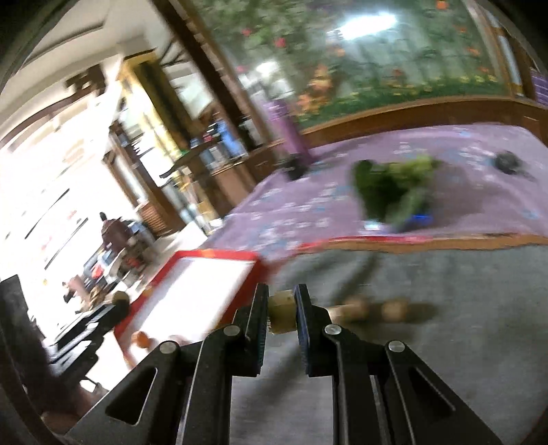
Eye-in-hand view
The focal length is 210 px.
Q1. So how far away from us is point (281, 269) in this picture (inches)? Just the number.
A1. 11.2

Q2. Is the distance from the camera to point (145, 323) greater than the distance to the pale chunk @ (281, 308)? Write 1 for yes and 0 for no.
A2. 1

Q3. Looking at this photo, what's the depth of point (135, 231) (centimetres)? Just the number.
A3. 296.8

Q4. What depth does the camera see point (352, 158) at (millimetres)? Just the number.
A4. 500

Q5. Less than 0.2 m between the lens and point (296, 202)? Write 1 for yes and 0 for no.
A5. 0

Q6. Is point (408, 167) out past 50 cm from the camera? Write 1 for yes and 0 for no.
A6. 0

